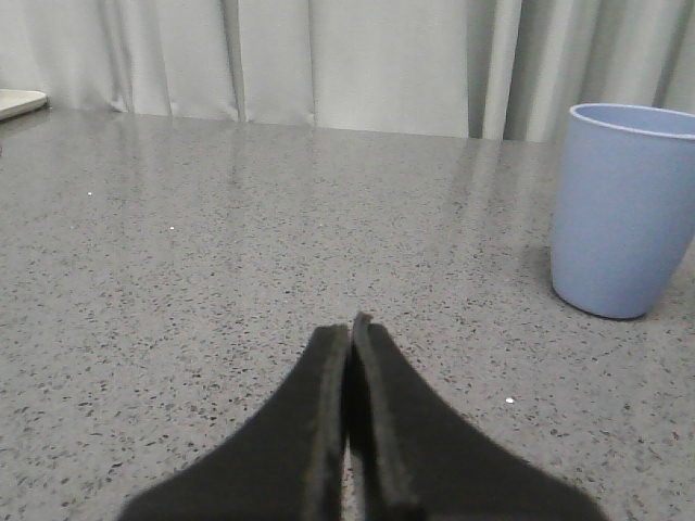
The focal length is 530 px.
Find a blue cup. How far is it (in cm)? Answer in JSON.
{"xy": [623, 219], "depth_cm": 26.2}
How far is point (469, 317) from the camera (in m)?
0.287
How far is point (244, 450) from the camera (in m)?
0.066
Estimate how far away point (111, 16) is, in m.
0.636
